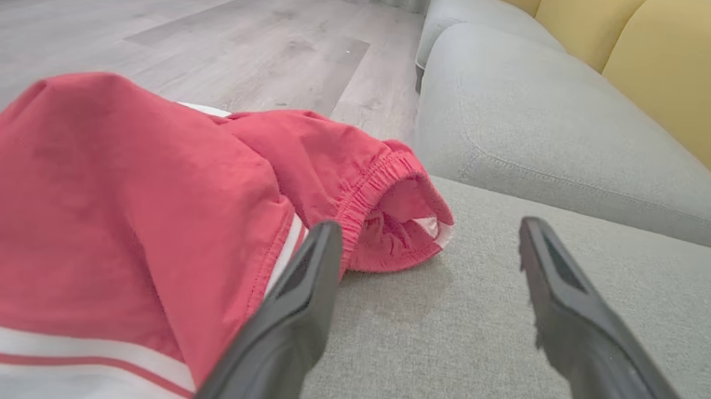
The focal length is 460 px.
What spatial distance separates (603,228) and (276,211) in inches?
14.17

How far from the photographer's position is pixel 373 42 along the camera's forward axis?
2.41m

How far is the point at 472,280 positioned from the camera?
31.4cm

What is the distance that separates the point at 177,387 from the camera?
0.22 metres

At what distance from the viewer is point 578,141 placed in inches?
27.39

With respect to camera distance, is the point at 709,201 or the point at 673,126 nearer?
the point at 709,201

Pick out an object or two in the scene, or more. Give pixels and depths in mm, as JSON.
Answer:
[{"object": "garment", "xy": [94, 230], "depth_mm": 197}]

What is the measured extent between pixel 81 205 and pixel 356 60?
1946 millimetres

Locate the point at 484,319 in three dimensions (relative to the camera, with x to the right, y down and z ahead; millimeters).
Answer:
(82, 77, 284)

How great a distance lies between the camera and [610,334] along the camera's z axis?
6.6cm

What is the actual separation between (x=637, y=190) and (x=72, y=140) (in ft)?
2.31

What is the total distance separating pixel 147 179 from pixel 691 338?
36.5cm

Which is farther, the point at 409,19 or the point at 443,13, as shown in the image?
the point at 409,19

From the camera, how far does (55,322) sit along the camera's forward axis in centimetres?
18.7

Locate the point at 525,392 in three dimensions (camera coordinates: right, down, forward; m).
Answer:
(0.094, 0.107, 0.241)

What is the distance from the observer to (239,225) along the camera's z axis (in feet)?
0.70

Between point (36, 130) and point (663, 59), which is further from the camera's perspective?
point (663, 59)

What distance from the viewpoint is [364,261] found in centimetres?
28.9
